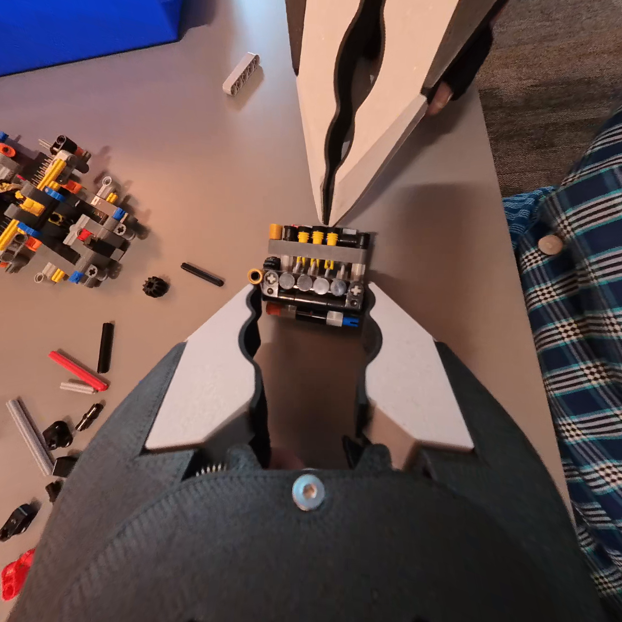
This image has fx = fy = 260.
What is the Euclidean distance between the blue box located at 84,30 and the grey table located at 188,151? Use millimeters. 148 mm
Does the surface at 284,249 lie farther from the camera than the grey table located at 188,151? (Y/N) N
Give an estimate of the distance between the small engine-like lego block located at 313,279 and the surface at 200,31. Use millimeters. 267 mm
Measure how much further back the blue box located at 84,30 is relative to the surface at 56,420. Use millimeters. 57 mm
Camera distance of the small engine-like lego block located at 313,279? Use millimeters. 128 mm
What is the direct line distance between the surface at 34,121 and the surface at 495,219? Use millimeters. 374 mm
